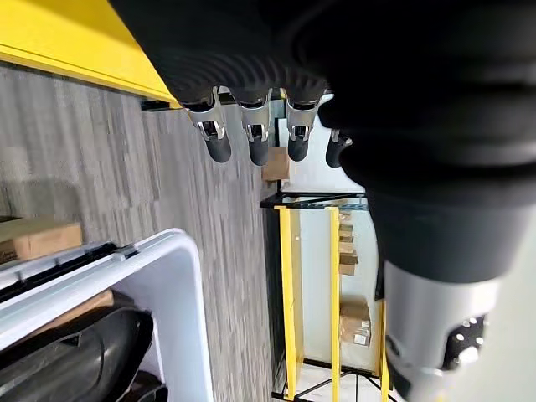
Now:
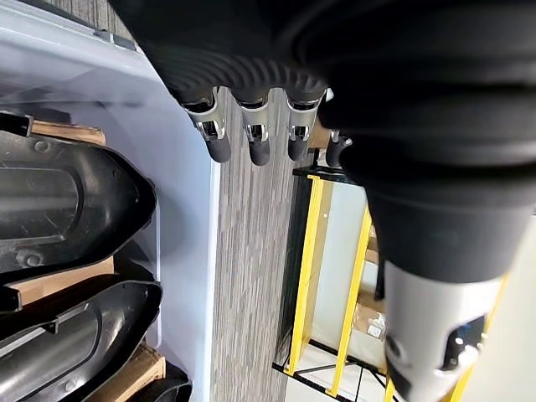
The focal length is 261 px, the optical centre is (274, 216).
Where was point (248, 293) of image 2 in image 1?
[236, 332]
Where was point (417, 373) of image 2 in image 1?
on the gripper
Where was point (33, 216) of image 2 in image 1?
[59, 385]
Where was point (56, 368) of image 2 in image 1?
out of view
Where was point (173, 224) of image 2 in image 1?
[169, 334]
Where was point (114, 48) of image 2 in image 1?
[120, 260]
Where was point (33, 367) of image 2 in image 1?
out of view
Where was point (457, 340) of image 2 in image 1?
on the gripper
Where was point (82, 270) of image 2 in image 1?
out of view
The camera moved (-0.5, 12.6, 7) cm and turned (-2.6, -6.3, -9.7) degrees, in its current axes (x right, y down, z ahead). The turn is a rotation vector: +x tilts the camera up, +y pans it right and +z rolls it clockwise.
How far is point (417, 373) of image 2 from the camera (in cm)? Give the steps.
In image 1: it moves with the camera, so can't triangulate
Depth: about 6.7 cm
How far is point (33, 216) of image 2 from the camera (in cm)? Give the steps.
In image 1: (59, 385)
Lens distortion: small
Corrected for the turn = (59, 385) rotated by (2.6, 6.3, 9.7) degrees = (86, 324)
Parallax in y = 324 - 216 = 108 px
Pixels from centre = 324 - 216 = 108 px
Depth = (focal length * move down - pixels from centre * move ahead) / parallax = (261 * 12.6 - 108 * 7) / 108 = (3288.6 - 756) / 108 = 2532.6 / 108 = 23.4 cm
